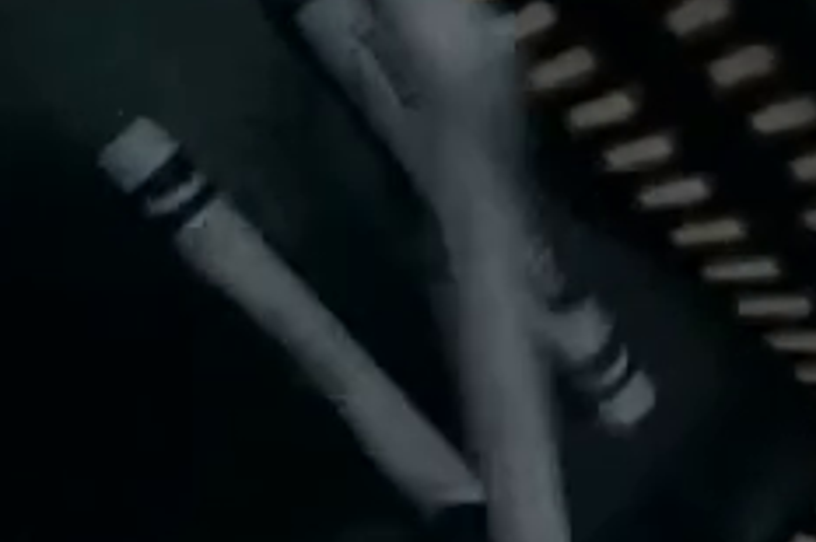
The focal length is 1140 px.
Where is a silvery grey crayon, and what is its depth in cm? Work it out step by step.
Location: (229, 253)
Edge pixels: (119, 135), (461, 505)
Apparent span = sqrt((461 - 119)^2 + (505 - 135)^2) = 504 px
Actual span ≈ 6.0 cm
Distance = focal length * actual span / apparent span = 1140 * 6.0 / 504 = 13.6 cm
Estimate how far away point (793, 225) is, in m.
0.12
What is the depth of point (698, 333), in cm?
15.3
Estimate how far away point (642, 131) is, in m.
0.13
